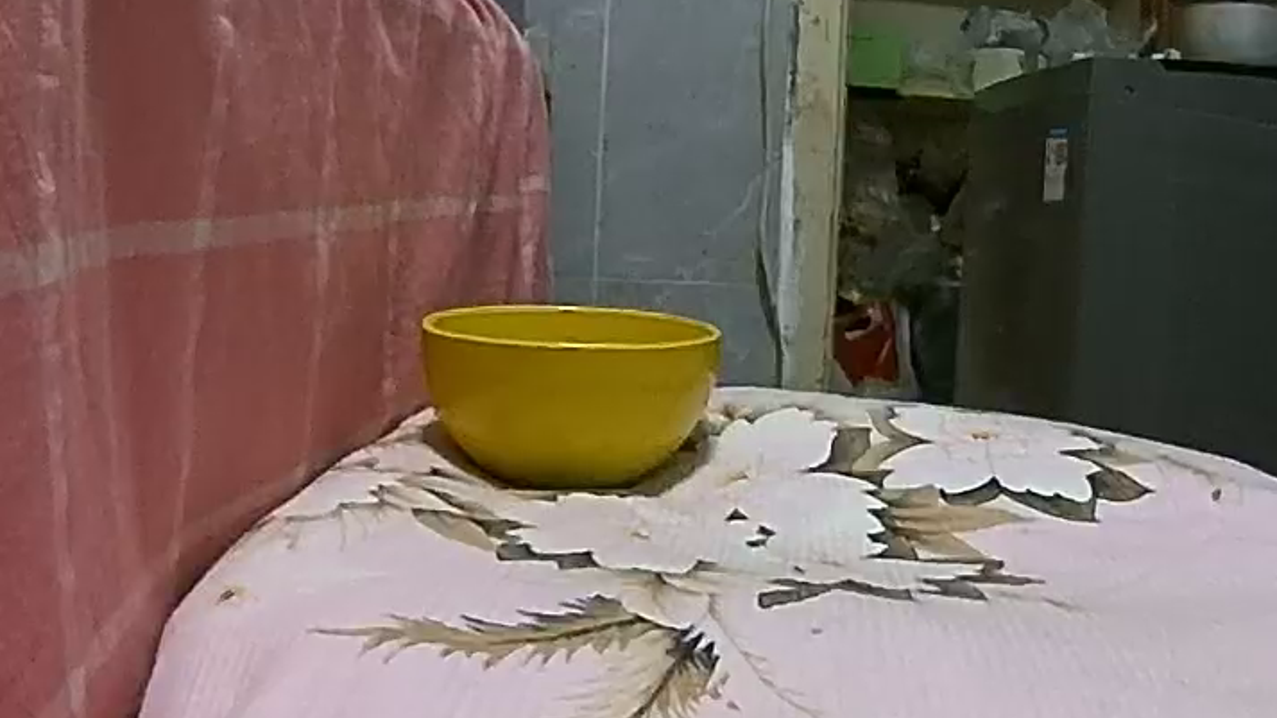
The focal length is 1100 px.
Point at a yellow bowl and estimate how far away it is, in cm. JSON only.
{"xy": [554, 398], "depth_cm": 44.3}
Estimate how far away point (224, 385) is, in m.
0.345
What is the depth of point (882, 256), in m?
1.862
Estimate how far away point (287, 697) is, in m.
0.246
